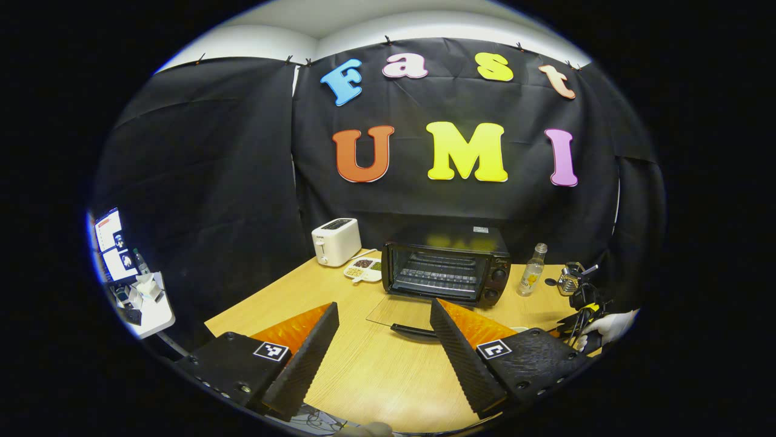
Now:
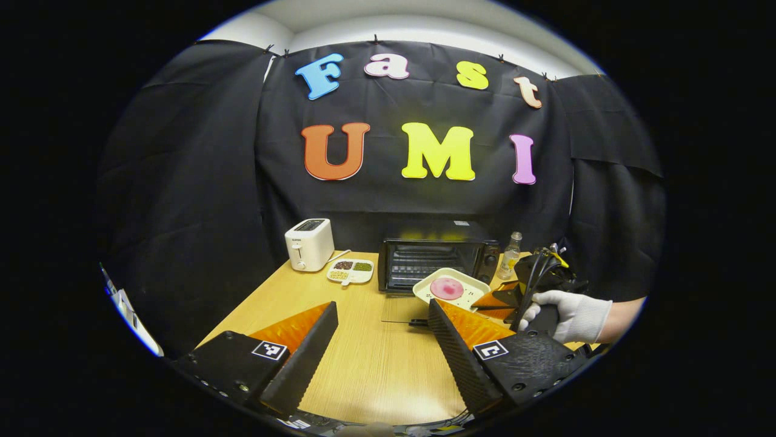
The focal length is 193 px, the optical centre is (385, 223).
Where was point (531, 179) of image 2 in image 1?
[572, 181]
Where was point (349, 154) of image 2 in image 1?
[376, 157]
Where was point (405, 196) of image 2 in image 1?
[433, 198]
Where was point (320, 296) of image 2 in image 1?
[332, 292]
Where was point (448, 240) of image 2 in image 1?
[454, 248]
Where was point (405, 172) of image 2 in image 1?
[431, 174]
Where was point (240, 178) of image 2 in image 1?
[278, 181]
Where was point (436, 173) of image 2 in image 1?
[464, 175]
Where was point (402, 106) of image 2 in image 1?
[425, 105]
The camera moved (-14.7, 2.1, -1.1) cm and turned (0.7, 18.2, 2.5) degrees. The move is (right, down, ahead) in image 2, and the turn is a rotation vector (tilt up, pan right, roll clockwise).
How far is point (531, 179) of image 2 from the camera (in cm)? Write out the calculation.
Same point in image 1: (572, 181)
Lens distortion: too large to triangulate
Depth ≈ 75.2 cm
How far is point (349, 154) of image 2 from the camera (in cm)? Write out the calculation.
Same point in image 1: (376, 157)
Lens distortion: too large to triangulate
Depth ≈ 76.6 cm
